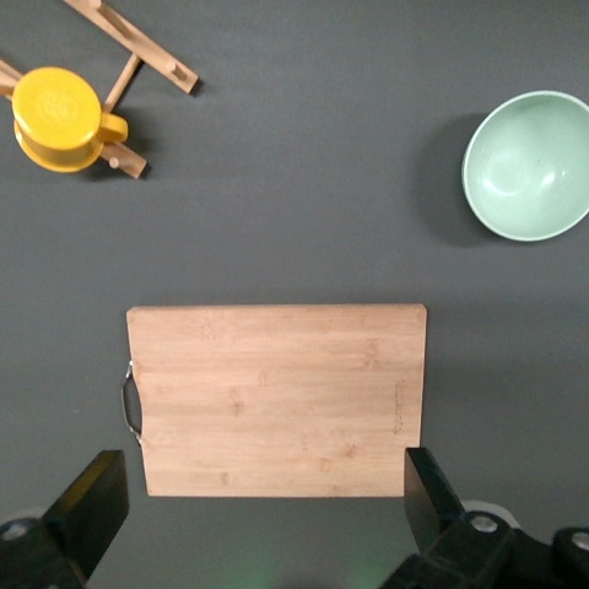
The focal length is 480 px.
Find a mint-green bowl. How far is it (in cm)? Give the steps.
Pixel: (536, 156)
Opposite edges: (487, 117), (584, 214)
Span in pixels = sqrt((584 - 487)^2 + (214 - 117)^2) = 137 px
Actual span ≈ 13.2 cm
Distance = focal length * actual span / span in pixels = 480 * 13.2 / 137 = 46.2 cm
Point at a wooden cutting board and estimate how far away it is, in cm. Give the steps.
Pixel: (270, 401)
Opposite edges: (140, 400), (421, 400)
Span in pixels = 421 - 140 = 281 px
Actual span ≈ 32.4 cm
Distance = focal length * actual span / span in pixels = 480 * 32.4 / 281 = 55.3 cm
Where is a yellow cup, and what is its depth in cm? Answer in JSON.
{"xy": [63, 125], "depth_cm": 39.0}
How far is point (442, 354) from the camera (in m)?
0.541
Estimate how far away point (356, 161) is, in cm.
49.1
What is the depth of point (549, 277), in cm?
51.7
